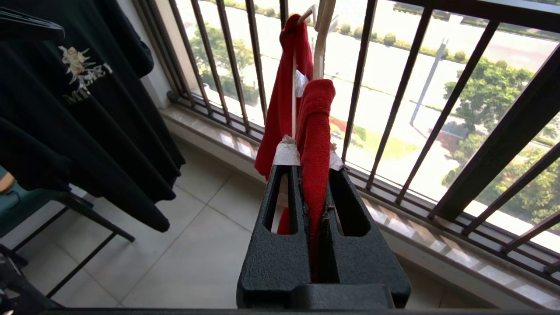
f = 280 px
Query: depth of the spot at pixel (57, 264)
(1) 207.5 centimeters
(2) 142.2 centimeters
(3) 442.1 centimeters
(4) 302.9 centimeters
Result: 2
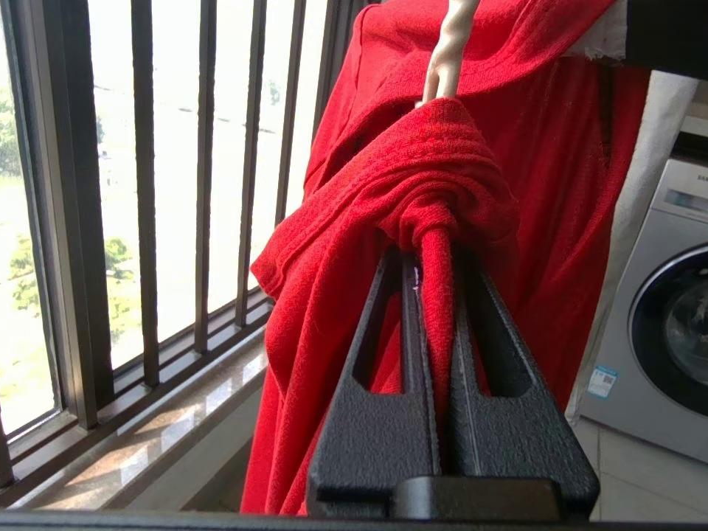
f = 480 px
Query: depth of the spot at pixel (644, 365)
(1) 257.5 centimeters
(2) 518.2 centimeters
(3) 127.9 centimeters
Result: 3
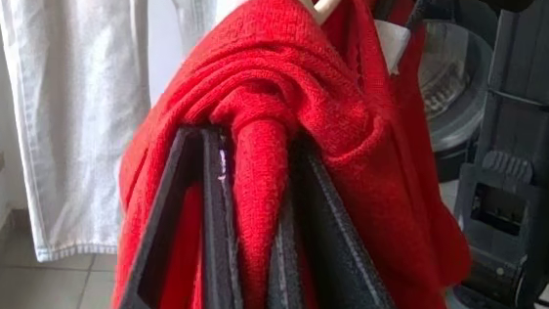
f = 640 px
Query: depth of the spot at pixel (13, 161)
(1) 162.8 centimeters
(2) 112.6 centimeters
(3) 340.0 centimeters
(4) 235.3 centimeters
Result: 1
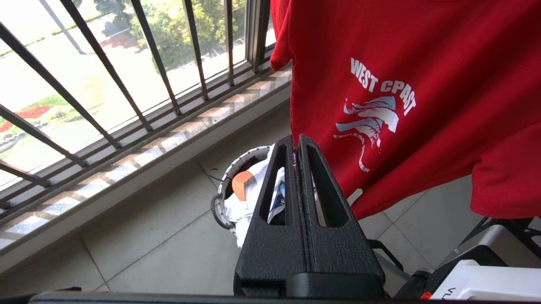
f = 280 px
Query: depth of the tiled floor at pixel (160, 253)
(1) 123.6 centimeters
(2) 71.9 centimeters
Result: 1
